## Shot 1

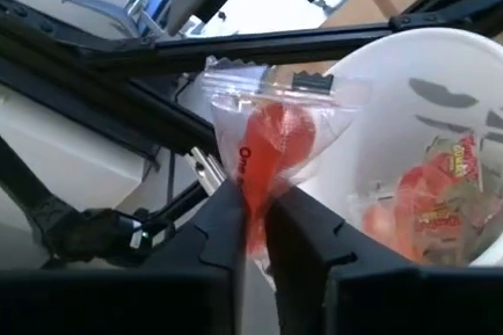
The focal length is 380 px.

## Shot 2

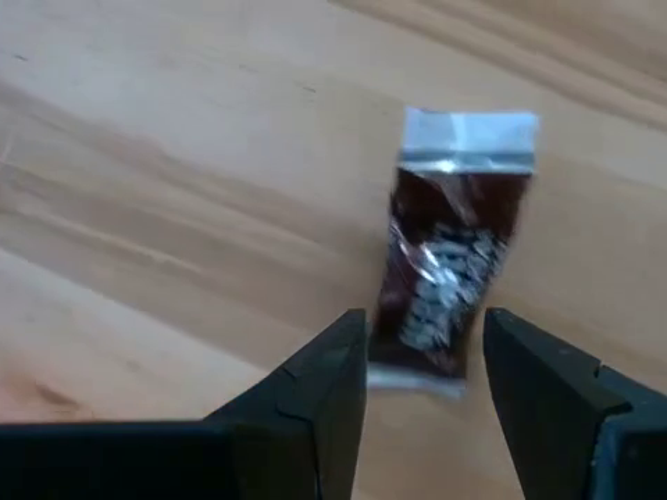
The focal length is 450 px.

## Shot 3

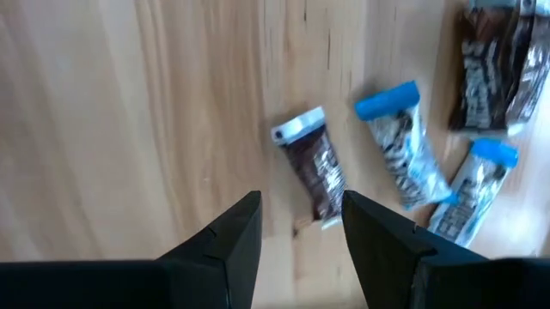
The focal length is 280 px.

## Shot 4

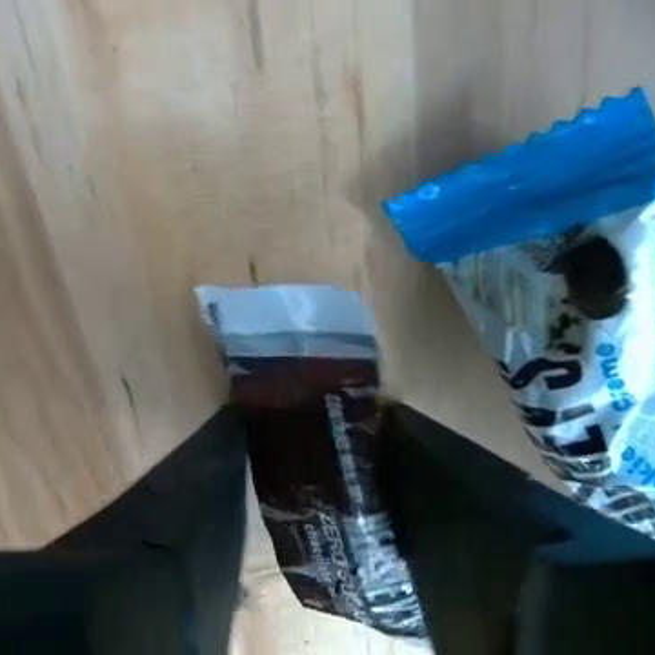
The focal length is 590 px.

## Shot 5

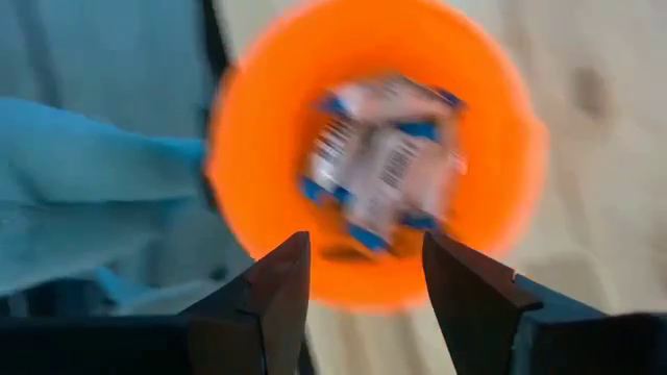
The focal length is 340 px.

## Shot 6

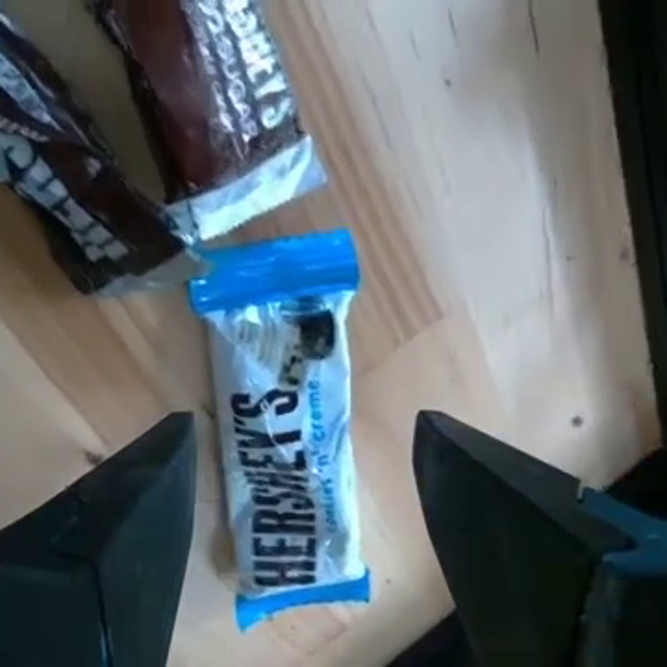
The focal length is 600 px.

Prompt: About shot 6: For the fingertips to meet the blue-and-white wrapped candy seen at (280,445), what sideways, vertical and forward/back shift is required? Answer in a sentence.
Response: In the tool frame, the blue-and-white wrapped candy seen at (280,445) is offset from the fingertips by 0.006 meters left, 0.009 meters down and 0.011 meters forward.

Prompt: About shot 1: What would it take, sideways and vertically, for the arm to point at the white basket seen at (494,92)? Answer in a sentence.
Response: The end effector points straight at the white basket seen at (494,92) after shifting 0.132 meters right and 0.003 meters up.

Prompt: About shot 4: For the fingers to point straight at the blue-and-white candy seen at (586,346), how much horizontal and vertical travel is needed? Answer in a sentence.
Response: The in-plane displacement between the gripper axis and the blue-and-white candy seen at (586,346) amounts to 0.030 meters right and 0.027 meters up.

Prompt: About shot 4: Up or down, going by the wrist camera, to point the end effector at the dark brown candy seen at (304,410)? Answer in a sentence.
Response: To line up on the dark brown candy seen at (304,410), the camera view shows the gripper should go up.

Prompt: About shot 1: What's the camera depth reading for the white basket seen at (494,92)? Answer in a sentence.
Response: The white basket seen at (494,92) has a depth from the camera of 0.196 meters.

